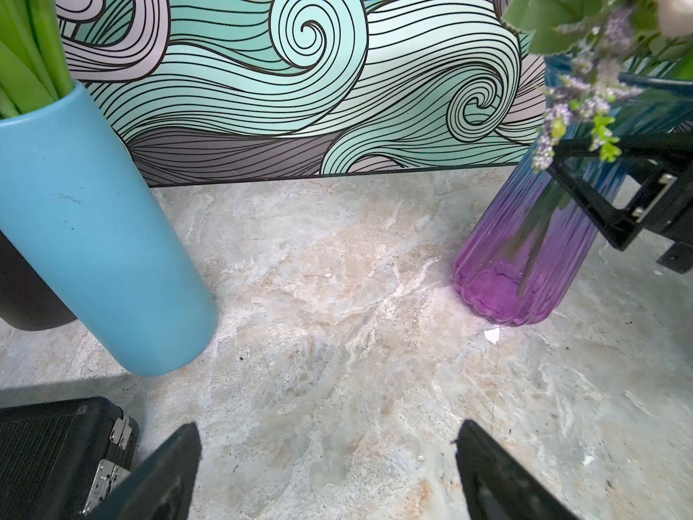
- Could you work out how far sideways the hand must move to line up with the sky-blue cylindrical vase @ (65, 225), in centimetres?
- Left by 15.0 centimetres.
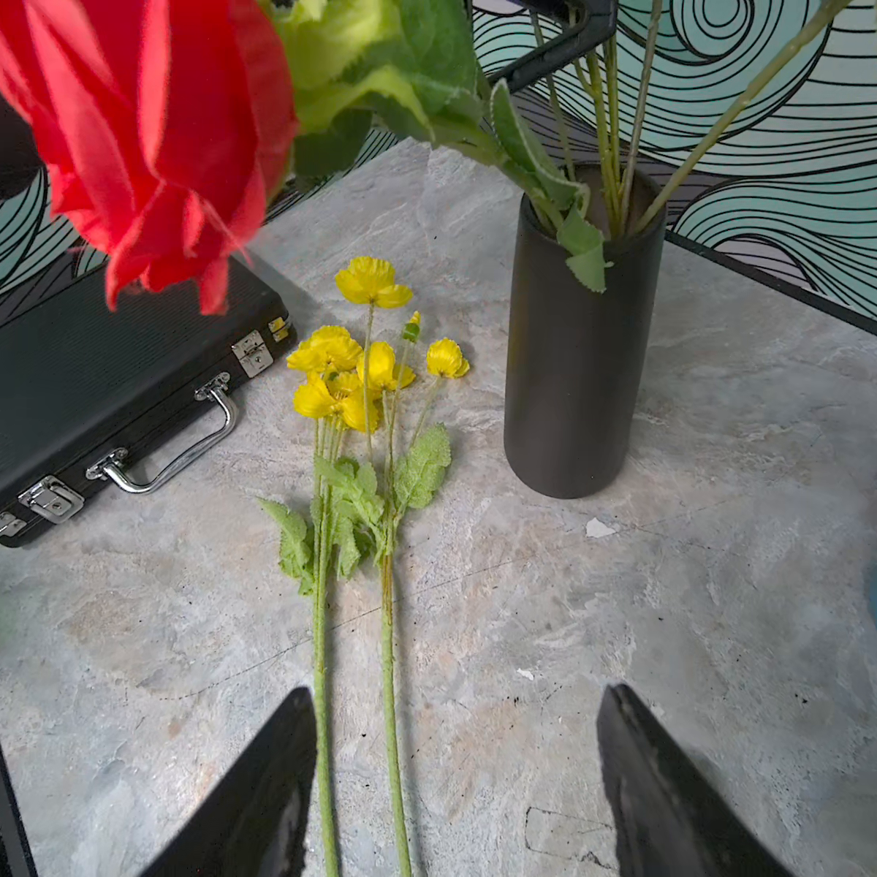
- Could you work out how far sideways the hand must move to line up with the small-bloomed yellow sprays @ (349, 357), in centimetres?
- Left by 10.0 centimetres.
